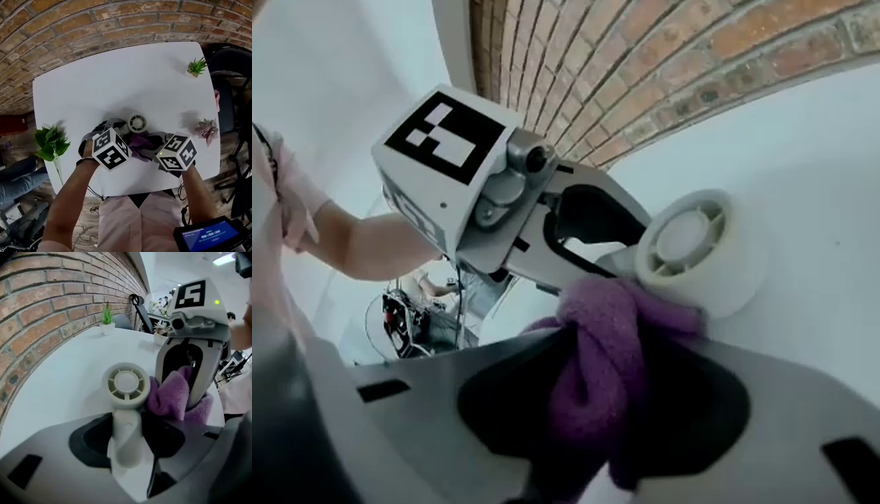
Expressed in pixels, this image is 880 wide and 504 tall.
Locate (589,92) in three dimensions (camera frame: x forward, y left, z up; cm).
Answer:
(41.2, -4.5, 39.7)

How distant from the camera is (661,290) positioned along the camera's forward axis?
0.089 m

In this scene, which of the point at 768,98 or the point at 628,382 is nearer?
the point at 628,382

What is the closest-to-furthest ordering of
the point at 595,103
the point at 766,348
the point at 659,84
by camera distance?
the point at 766,348
the point at 659,84
the point at 595,103

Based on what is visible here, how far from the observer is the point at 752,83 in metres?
0.149

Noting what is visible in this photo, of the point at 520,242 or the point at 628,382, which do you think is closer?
the point at 628,382

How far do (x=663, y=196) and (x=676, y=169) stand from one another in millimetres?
61

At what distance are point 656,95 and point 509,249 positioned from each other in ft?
1.320

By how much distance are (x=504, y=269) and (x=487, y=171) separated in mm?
57

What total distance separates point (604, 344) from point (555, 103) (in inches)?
27.02

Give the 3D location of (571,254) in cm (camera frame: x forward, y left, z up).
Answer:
(13.0, -0.3, -0.2)

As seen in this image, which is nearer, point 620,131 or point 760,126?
point 760,126

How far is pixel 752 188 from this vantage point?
0.114 m

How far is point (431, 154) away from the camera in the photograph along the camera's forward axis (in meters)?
0.090

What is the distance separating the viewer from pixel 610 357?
0.086 metres

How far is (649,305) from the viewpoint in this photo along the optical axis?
10.0cm

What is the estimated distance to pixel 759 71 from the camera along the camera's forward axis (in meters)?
0.128

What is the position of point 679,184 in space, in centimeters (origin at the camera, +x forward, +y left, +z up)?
(20.8, -13.6, 8.0)

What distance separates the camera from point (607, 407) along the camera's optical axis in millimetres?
77

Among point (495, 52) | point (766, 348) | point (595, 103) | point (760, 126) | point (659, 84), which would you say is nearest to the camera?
point (766, 348)

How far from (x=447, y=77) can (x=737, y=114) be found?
0.955 meters

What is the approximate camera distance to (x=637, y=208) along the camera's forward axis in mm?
153

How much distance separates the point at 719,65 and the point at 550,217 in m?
0.340
